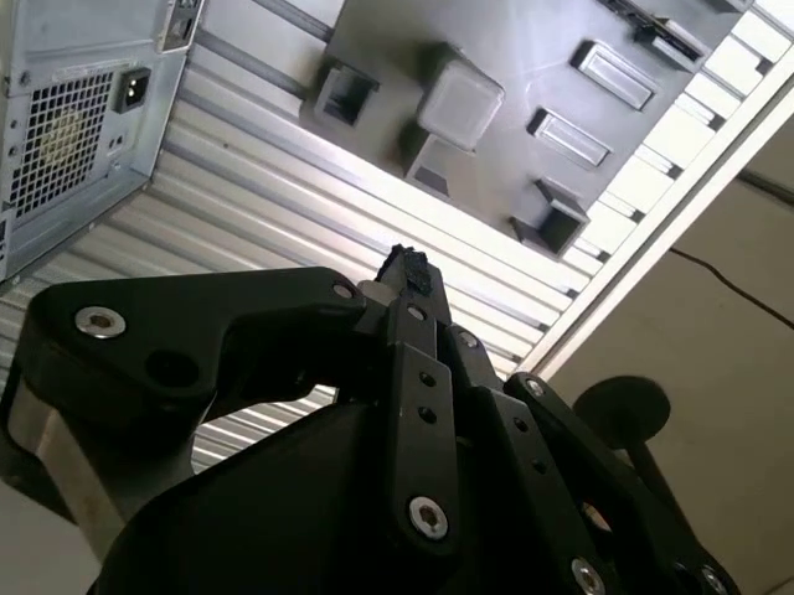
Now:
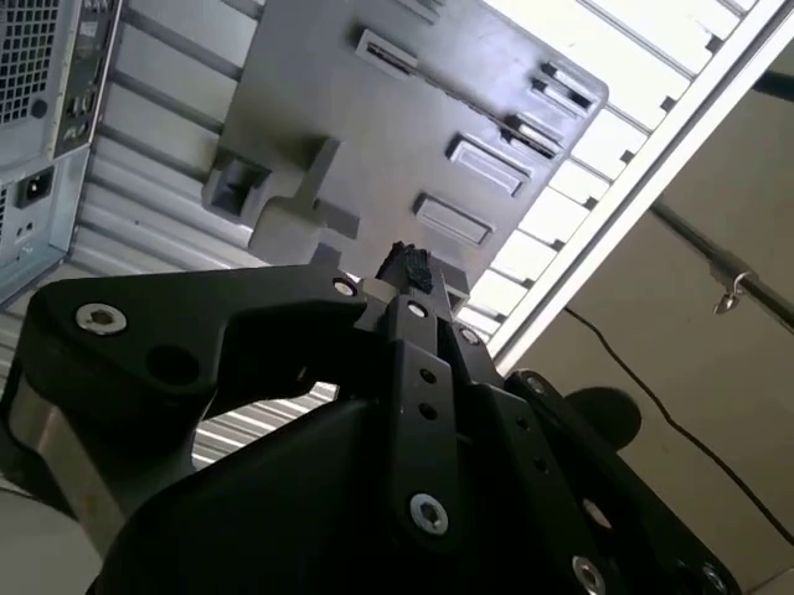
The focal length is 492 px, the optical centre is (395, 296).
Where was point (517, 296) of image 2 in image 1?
[625, 232]
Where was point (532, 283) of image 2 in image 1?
[642, 216]
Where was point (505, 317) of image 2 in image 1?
[609, 256]
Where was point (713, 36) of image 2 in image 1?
out of view
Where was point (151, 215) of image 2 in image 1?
[242, 136]
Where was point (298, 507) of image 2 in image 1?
on the gripper
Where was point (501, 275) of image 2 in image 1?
[610, 208]
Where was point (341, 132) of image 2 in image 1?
[461, 36]
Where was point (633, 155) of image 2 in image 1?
[772, 65]
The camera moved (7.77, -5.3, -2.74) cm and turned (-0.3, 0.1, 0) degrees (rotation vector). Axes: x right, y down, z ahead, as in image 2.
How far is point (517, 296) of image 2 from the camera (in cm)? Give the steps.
Match in image 1: (625, 232)
Lens distortion: small
With the camera's turn undone = (625, 232) rotated by (0.3, -0.1, 0) degrees = (624, 229)
Shift in x = 624 - 517 = 107 px
Pixels from centre = 624 - 395 = 229 px
Depth = (focal length * move right - pixels from centre * move ahead) / shift = (492 * 7.77 - 229 * (-2.74)) / 107 = (3822.84 - (-627.46)) / 107 = 4450.3 / 107 = 41.6 cm
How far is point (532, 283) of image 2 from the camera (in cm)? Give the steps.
Match in image 1: (642, 216)
Lens distortion: small
With the camera's turn undone = (642, 216) rotated by (0.3, -0.1, 0) degrees = (641, 213)
Shift in x = 641 - 532 = 109 px
Pixels from centre = 641 - 395 = 246 px
Depth = (focal length * move right - pixels from centre * move ahead) / shift = (492 * 7.77 - 246 * (-2.74)) / 109 = (3822.84 - (-674.04)) / 109 = 4496.88 / 109 = 41.3 cm
